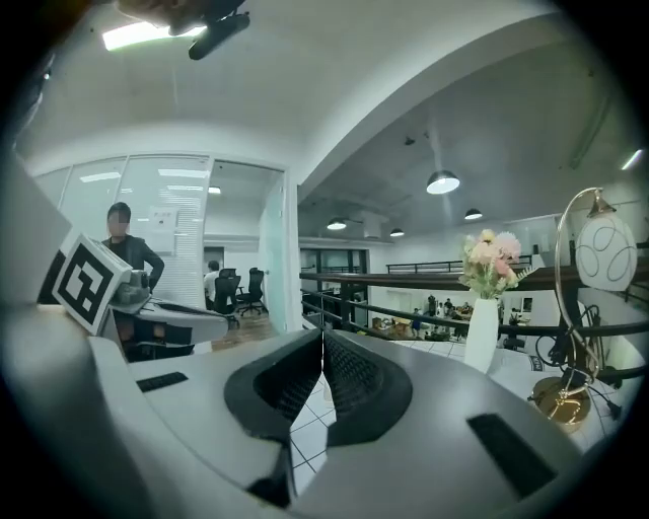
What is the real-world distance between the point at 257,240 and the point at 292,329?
3365 millimetres

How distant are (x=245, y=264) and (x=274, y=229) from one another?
9.298ft

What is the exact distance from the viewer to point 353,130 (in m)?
1.019

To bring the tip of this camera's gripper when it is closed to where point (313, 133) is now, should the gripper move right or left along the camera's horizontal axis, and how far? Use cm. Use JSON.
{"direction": "left", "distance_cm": 13.5}

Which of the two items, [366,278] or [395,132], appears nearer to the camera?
[366,278]

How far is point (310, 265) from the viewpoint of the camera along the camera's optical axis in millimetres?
5638

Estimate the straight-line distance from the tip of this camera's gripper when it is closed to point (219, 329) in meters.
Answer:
0.125

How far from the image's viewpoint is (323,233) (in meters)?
5.160

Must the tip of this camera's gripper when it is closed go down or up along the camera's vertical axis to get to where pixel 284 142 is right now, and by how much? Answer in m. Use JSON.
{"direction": "up", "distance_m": 1.632}

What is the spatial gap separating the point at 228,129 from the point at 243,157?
0.505 meters

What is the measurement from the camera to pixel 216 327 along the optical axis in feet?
0.469

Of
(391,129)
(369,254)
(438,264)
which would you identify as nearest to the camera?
(391,129)

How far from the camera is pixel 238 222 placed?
4020mm

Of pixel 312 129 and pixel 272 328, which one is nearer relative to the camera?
pixel 312 129

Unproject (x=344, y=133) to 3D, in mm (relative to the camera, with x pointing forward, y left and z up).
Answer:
(1100, -166, 1059)

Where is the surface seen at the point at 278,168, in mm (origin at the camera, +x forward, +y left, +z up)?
(1740, 588, 1113)

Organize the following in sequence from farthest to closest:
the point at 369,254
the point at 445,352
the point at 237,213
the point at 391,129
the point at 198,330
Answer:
the point at 369,254
the point at 237,213
the point at 391,129
the point at 445,352
the point at 198,330

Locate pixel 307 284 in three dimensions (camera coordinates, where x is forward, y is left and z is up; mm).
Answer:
(5666, 643, -1040)

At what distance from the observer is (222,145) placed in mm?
1389

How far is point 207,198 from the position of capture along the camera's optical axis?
1338 mm

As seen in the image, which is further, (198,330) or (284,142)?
(284,142)

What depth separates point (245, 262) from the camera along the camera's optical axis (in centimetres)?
431.3

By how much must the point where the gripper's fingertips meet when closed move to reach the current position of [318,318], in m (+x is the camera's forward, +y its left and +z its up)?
(5.335, 0.215, -2.254)

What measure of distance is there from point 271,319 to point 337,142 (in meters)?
2.578

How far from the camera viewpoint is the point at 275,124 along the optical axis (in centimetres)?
170.8

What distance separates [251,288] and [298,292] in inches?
91.42

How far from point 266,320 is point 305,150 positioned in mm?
3184
